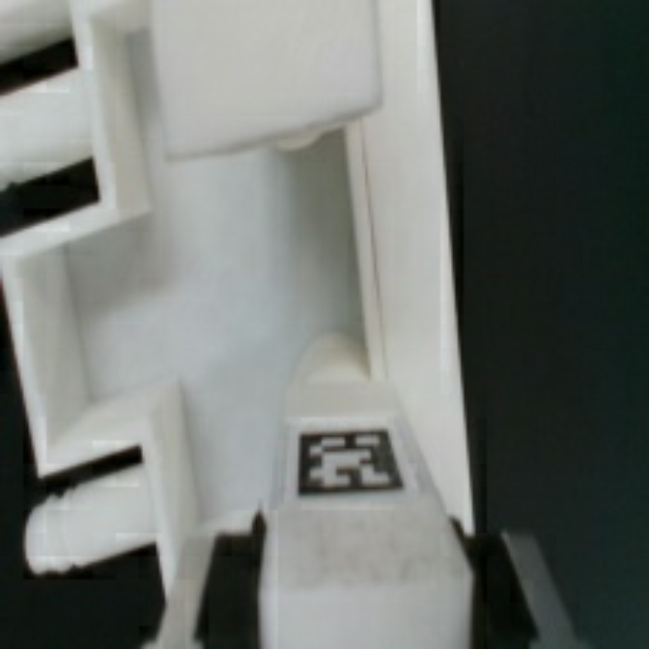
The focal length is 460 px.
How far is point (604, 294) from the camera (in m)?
0.16
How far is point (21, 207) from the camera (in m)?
0.15
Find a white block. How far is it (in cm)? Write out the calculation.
Pixel: (233, 76)
Edge pixels: (160, 78), (378, 78)
Apparent size = 378 − 160 = 218 px
Physical size ≈ 3.0 cm
Depth = focal length × physical size / apparent size = 460 × 3.0 / 218 = 6.3 cm
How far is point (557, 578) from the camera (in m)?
0.17
